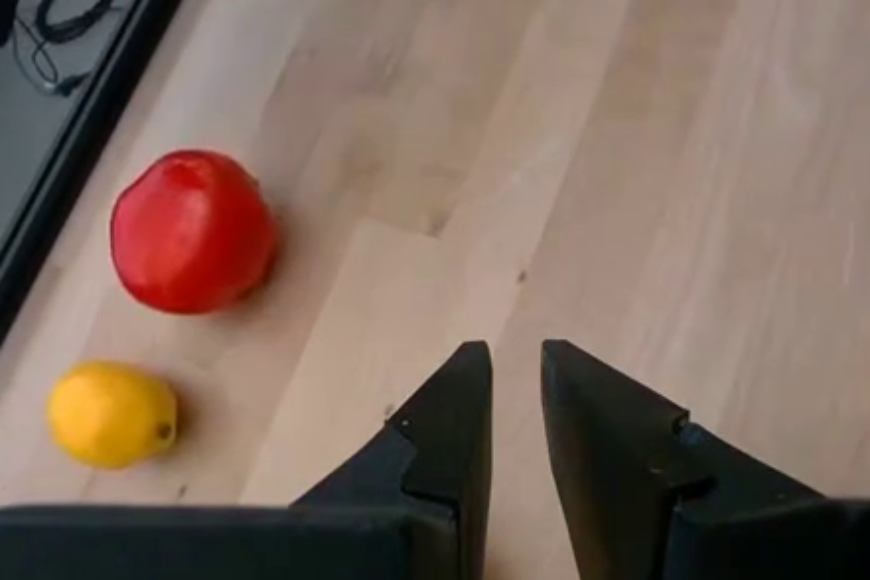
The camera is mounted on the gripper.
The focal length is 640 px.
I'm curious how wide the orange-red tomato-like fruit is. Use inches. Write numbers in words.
three inches
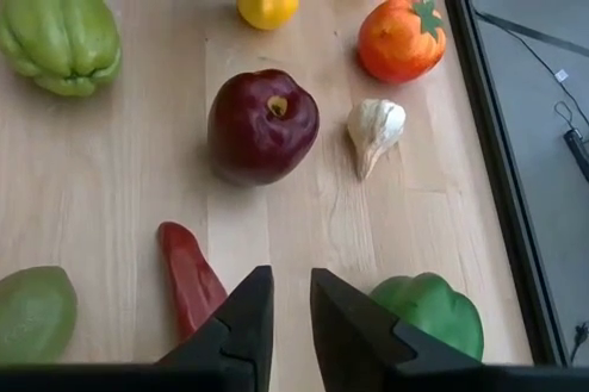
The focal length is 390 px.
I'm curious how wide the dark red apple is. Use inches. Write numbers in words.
three inches
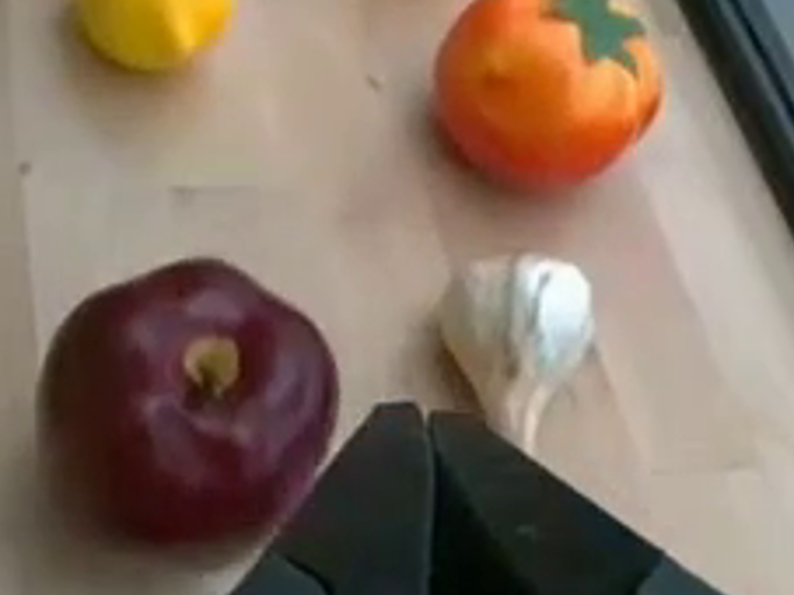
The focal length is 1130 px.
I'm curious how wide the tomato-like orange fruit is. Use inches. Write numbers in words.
three inches
